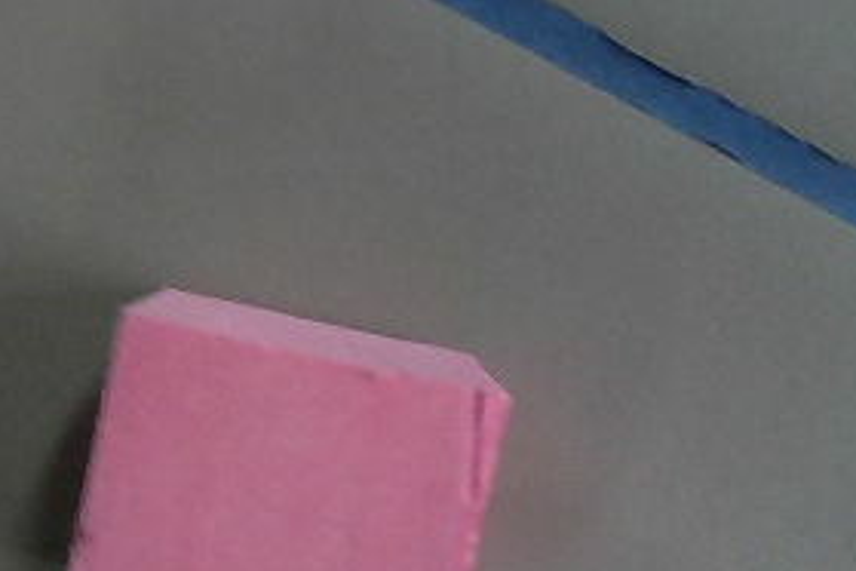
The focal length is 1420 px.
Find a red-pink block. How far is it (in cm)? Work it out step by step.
Location: (289, 468)
Opposite edges: (89, 477), (473, 560)
Span in the image = sqrt((473 - 89)^2 + (560 - 477)^2) = 393 px
Physical span: about 6.1 cm
Depth = focal length * physical span / span in the image = 1420 * 6.1 / 393 = 22.0 cm
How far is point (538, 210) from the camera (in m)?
0.278
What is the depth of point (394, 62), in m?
0.279
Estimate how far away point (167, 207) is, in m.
0.283
